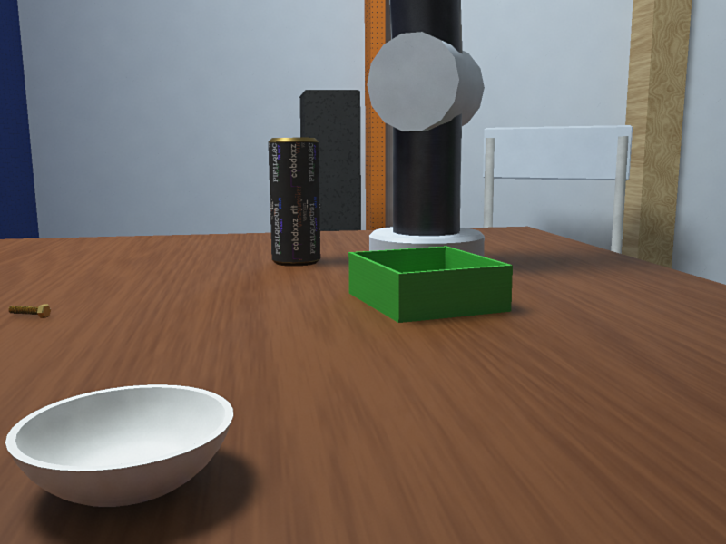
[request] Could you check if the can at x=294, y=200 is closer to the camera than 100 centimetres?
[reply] yes
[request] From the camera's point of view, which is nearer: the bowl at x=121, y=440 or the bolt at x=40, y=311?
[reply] the bowl
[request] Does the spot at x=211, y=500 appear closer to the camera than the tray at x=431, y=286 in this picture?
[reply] yes
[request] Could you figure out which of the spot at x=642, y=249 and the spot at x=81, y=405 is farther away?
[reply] the spot at x=642, y=249
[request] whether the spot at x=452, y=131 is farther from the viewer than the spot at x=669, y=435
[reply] yes
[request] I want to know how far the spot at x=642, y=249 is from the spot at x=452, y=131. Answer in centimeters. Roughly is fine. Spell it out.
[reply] one hundred eighty centimetres
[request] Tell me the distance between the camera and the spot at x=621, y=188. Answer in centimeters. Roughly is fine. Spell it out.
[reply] one hundred ninety-one centimetres
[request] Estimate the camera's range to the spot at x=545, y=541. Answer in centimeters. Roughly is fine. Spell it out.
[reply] twenty-two centimetres
